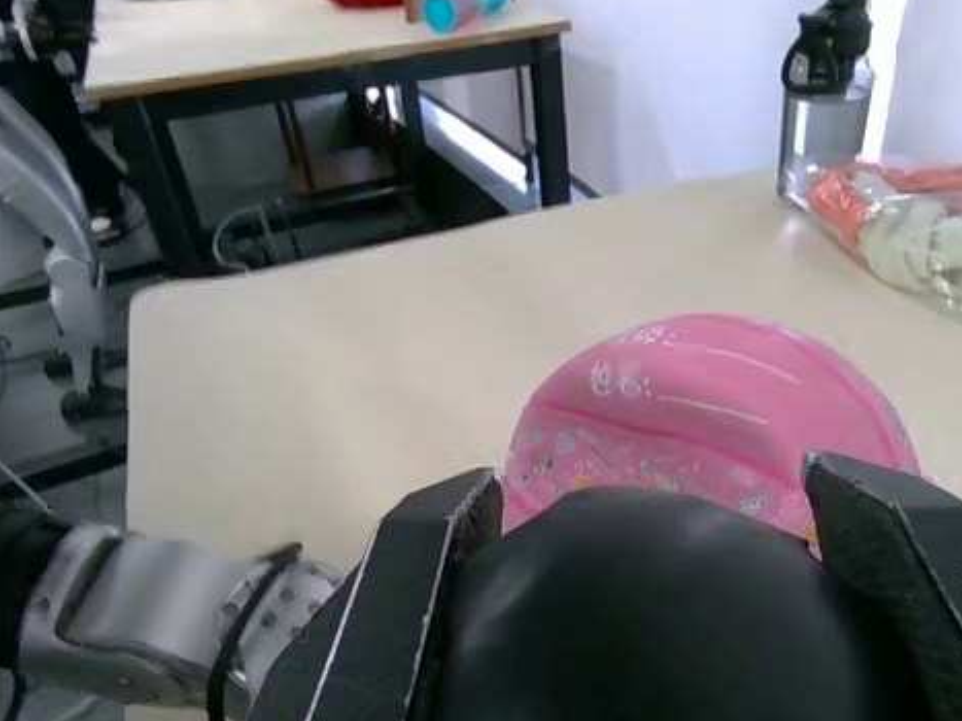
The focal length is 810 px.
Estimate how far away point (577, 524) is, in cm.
7.5
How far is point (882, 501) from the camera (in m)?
0.07
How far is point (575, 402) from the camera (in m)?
0.36
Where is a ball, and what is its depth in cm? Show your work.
Location: (711, 413)
Endpoints: (519, 418), (904, 431)
Span in pixels = sqrt((904 - 519)**2 + (431 - 418)**2) = 385 px
Actual span ~ 16.9 cm
Distance = focal length * actual span / span in pixels = 810 * 16.9 / 385 = 35.6 cm
